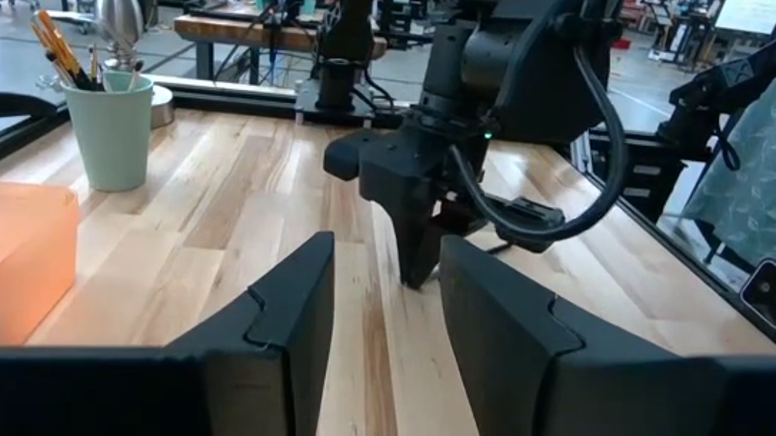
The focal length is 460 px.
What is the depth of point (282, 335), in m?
0.06
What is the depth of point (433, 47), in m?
0.32
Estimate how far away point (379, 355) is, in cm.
31.7
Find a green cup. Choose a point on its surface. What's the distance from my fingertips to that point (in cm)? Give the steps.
Where the fingertips would meet: at (393, 265), depth ≈ 11.0 cm
Green cup: at (110, 115), depth ≈ 43.5 cm
Forward = object depth - fingertip depth = 43.5 - 11.0 = 32.5 cm
Right of the fingertips ≈ -23.6 cm
Down from the fingertips ≈ -8.5 cm
Total distance = √(forward² + right² + down²) = √(32.5² + (-23.6)² + (-8.5)²) = 41.1 cm
